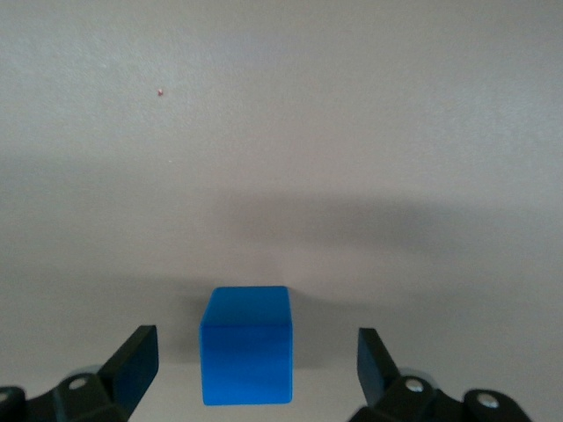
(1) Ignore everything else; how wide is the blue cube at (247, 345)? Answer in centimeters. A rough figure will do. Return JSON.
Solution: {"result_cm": 5}
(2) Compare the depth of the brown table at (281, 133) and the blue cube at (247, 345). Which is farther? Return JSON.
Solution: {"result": "brown table"}
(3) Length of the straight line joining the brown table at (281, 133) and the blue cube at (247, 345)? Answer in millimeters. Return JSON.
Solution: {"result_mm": 122}
